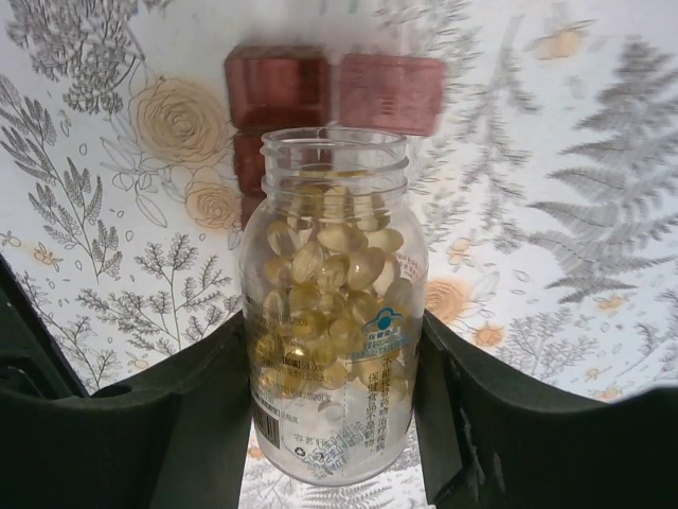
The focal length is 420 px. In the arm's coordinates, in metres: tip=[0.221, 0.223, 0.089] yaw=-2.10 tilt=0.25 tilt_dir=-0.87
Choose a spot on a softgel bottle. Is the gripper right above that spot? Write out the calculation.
Softgel bottle: pixel (335, 259)
Spot straight below the gripper: (335, 312)
Offset right in the image ≈ -0.002 m
Offset up in the image ≈ 0.045 m
Image right, in the arm's axes = (cos(yaw), sin(yaw)) = (cos(-2.10), sin(-2.10)) = (-0.505, -0.863)
Image up, in the arm's axes = (-sin(yaw), cos(yaw)) = (0.863, -0.505)
Move = offset right * image right + offset up * image up = -0.002 * (-0.505, -0.863) + 0.045 * (0.863, -0.505) = (0.040, -0.021) m
Goal = tip + move = (0.221, 0.223) + (0.040, -0.021) = (0.261, 0.202) m
Length of the move = sqrt(0.040^2 + (-0.021)^2) = 0.045 m
Lined up (within 0.02 m)? 0.045 >= 0.02, so no
